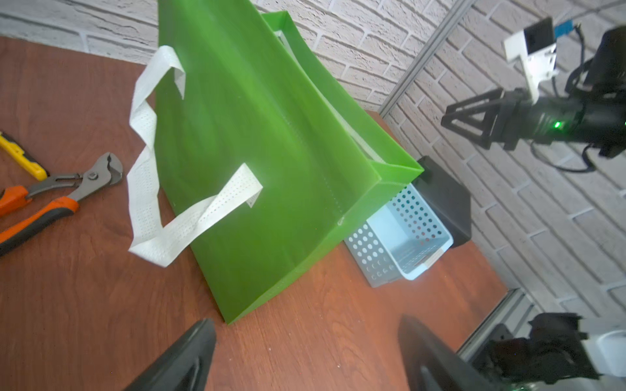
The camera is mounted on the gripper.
In order to align with the white strap at <159, 243>, should the arm translate left or right?
Answer:
left
How far should you strafe to line up with the bag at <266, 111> in centimeters?
Answer:
left by 2.4
In the direction the gripper is pointing, how far off is the white strap at <159, 243> in centimeters? Leave out the unit.
Answer:
5.5
Along the approach direction, how far must the gripper still advance to reach the bag in centimeters? Leave out the unit.
Answer:
7.2
